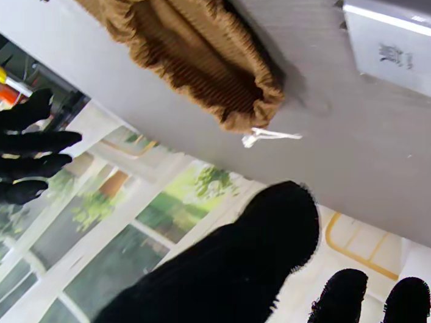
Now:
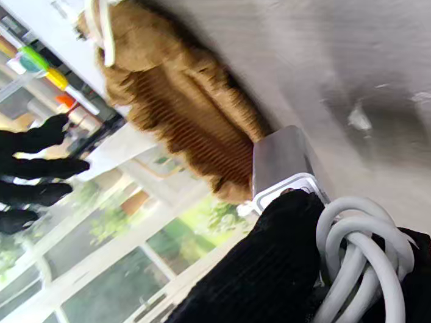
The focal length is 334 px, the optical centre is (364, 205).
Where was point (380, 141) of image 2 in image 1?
hidden
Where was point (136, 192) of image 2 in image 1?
[112, 173]
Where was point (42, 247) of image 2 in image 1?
[26, 242]
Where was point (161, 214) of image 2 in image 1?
[144, 191]
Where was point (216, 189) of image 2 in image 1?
[222, 119]
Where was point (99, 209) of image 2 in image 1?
[78, 196]
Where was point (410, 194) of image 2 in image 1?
hidden
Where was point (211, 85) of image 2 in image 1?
[210, 10]
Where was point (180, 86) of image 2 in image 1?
[171, 24]
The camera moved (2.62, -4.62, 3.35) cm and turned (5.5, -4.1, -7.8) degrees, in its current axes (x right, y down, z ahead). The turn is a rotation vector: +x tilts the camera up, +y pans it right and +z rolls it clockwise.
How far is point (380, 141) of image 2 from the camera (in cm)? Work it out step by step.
Match in image 1: hidden, so can't triangulate
Estimated depth ~ 16.7 cm
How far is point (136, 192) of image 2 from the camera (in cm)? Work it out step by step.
Match in image 1: (112, 173)
Lens distortion: small
Corrected for the turn = (112, 173) rotated by (-5.5, 4.1, 7.8) degrees = (154, 175)
Shift in x = 154 - 136 = 18 px
Pixels from centre = 154 - 364 = -210 px
Depth = (focal length * move right - pixels from centre * move ahead) / shift = (334 * 2.62 - (-210) * 3.35) / 18 = (875.08 - (-703.5)) / 18 = 1578.58 / 18 = 87.7 cm
